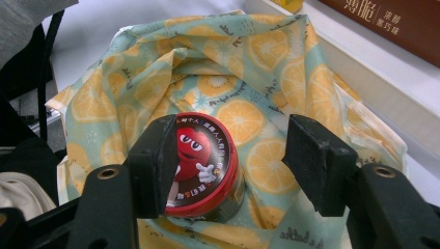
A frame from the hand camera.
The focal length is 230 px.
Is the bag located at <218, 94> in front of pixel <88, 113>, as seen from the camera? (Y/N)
N
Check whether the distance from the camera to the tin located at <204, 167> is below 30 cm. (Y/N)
Y
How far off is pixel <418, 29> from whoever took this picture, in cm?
21.2 cm
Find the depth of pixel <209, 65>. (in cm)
25.1 cm
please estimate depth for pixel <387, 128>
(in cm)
15.2 cm
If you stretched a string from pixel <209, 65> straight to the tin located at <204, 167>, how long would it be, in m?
0.152 m
